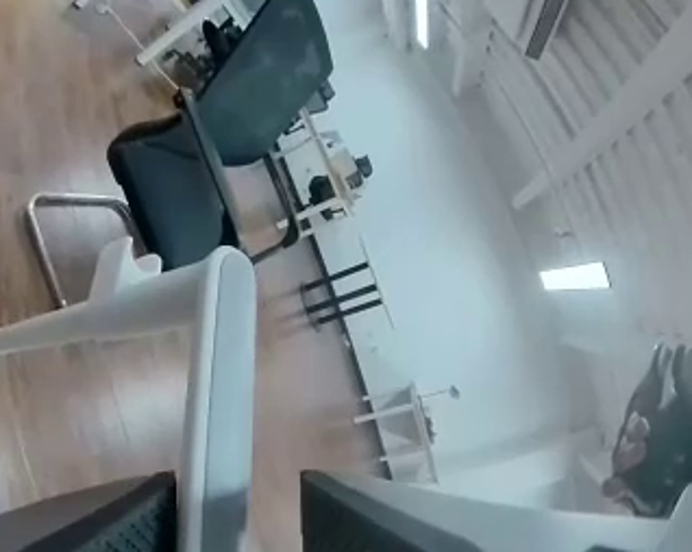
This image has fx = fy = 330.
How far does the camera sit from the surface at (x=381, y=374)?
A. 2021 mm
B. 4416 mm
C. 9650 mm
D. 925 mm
B.
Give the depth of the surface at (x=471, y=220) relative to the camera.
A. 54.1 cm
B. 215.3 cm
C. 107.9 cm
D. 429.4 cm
D.
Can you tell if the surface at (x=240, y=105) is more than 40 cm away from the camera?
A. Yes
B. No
A.
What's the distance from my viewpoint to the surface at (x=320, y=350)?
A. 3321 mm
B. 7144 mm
A.
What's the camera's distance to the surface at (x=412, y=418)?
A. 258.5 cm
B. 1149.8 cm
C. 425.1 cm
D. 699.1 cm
C.
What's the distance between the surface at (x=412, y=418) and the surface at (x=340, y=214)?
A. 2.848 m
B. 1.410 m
A.
